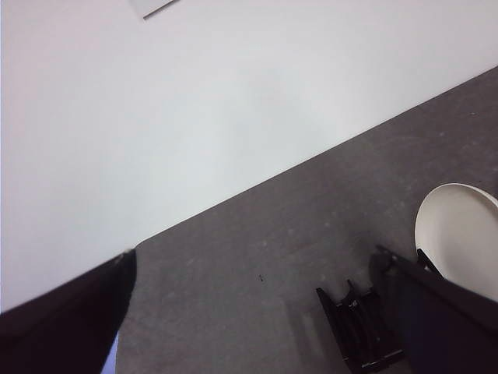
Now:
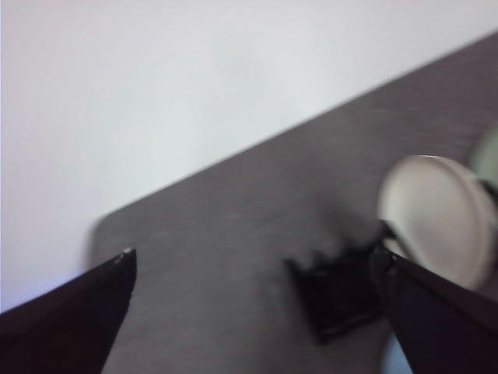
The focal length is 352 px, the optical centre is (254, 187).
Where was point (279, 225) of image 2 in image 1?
[310, 254]
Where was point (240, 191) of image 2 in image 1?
[271, 219]
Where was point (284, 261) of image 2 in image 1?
[315, 290]
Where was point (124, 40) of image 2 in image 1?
[163, 81]
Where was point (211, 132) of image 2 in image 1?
[242, 162]
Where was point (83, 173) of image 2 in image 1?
[123, 202]
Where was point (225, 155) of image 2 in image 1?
[255, 184]
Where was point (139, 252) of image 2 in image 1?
[172, 277]
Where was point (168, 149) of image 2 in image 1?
[201, 179]
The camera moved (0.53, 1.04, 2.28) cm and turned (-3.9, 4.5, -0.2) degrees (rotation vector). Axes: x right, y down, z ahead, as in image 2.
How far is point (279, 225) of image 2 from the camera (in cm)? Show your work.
Match in image 1: (310, 254)
Lens distortion: small
Without the rotation = (310, 254) rotated by (3.9, -4.5, 0.2) degrees = (281, 229)
Disparity in y = 229 - 225 = 4 px, too small to triangulate
Depth: about 72.9 cm
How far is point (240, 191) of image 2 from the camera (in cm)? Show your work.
Match in image 1: (271, 219)
Lens distortion: small
Without the rotation = (271, 219) rotated by (3.9, -4.5, 0.2) degrees = (243, 195)
Disparity in y = 195 - 191 = 4 px, too small to triangulate
Depth: about 83.1 cm
